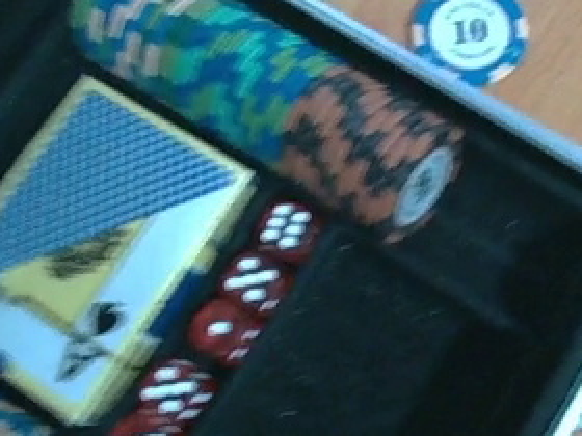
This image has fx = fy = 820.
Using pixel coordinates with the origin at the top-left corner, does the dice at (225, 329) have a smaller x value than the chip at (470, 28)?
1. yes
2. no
1
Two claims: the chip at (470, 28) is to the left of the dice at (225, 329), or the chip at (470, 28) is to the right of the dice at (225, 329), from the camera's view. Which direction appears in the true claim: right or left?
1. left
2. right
2
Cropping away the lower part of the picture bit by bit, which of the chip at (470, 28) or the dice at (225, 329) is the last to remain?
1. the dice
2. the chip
2
